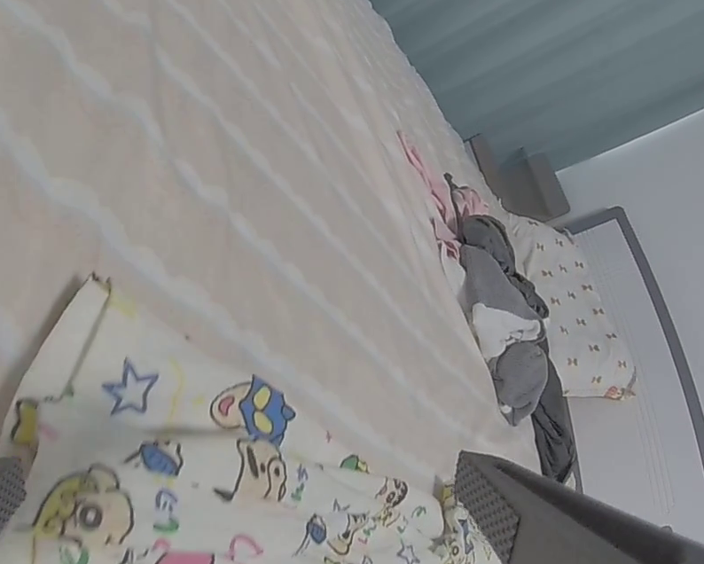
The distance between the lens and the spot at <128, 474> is 0.14 meters.
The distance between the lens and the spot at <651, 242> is 1.70 meters.
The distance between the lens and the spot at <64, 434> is 0.12 meters.
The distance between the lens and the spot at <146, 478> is 0.15 meters.
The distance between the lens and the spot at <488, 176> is 1.90 meters.
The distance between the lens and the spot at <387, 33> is 1.16 meters.
